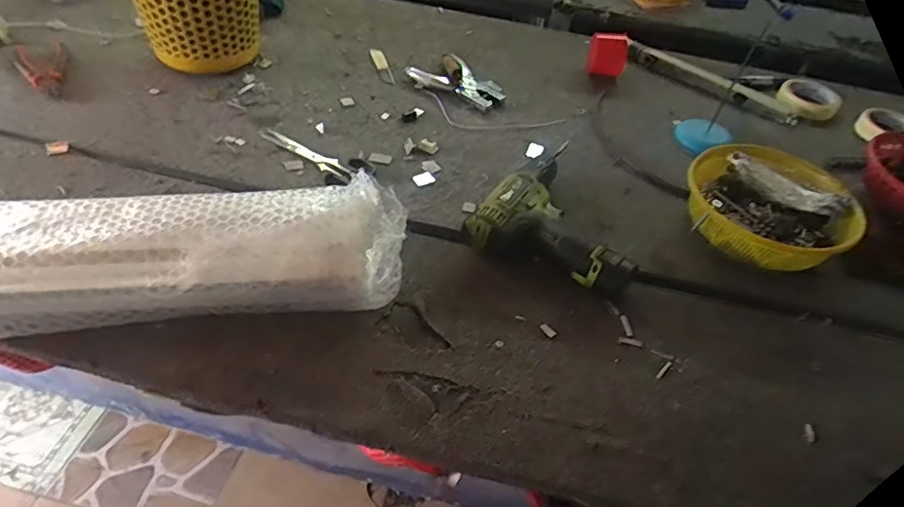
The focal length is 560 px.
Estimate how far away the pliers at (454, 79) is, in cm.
88.5
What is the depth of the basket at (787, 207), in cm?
68.2
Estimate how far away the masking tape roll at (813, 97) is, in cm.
96.2
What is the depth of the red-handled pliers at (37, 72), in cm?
80.4
